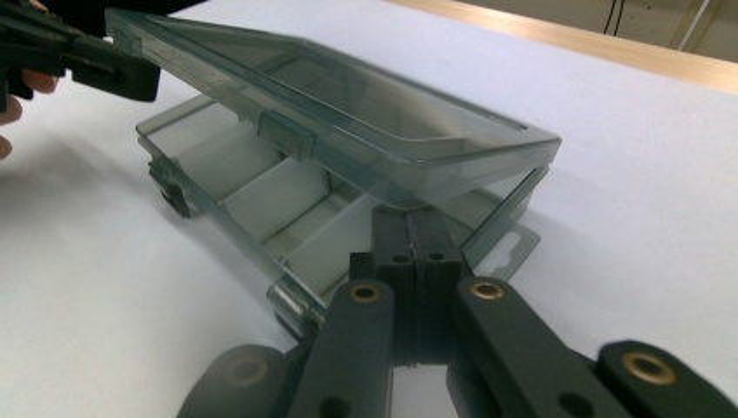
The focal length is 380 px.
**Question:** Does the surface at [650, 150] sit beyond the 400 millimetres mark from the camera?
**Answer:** no

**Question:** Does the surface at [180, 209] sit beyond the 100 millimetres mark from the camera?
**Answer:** yes

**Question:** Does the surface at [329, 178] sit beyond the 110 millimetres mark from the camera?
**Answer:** yes

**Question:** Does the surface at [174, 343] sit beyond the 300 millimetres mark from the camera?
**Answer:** no

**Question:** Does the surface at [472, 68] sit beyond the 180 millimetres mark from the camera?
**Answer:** yes

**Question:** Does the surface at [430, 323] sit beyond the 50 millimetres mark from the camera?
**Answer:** yes

